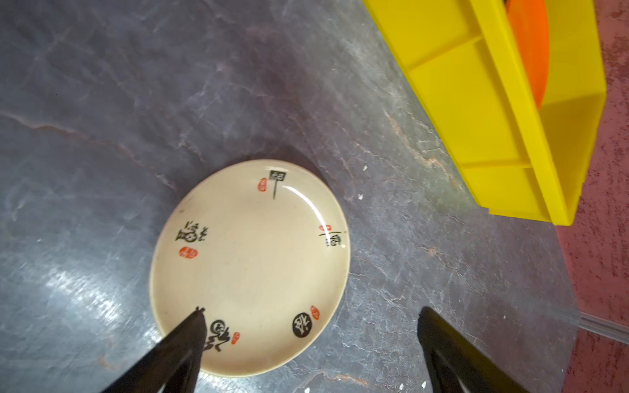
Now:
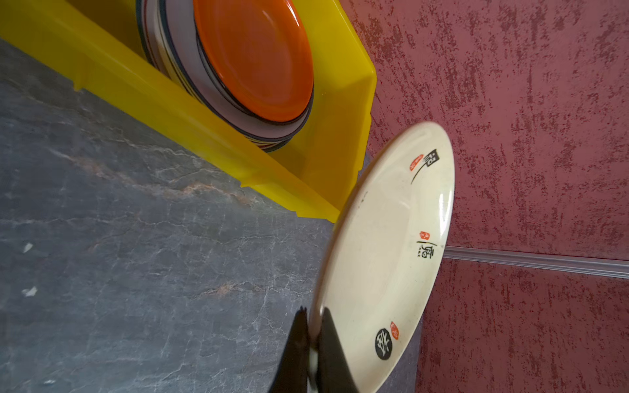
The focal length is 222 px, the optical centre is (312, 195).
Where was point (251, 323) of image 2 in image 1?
[439, 292]
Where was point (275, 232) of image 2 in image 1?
[466, 222]
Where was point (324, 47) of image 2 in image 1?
[552, 62]
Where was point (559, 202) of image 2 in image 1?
out of view
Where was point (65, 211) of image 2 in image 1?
[380, 152]
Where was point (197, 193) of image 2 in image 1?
[433, 165]
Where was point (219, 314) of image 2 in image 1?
[425, 271]
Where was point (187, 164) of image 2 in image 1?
[433, 142]
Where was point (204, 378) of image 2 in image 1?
[409, 317]
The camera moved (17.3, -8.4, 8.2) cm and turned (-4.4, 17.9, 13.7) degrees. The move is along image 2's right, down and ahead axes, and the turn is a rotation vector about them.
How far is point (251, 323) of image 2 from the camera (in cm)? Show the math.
In image 1: (439, 292)
Lens distortion: small, but non-square pixels can throw off triangulation
Depth ~ 28.0 cm
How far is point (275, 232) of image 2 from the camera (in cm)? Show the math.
In image 1: (466, 222)
Lens distortion: small
With the camera's turn undone = (466, 222) rotated by (4.4, -17.9, -13.7) degrees = (379, 178)
Parallax in x = 379 - 275 = 104 px
Pixels from centre = 379 - 312 = 67 px
Depth = (focal length * move right - pixels from centre * move ahead) / parallax = (222 * 17.3 - 67 * 8.2) / 104 = (3840.6 - 549.4) / 104 = 3291.2 / 104 = 31.6 cm
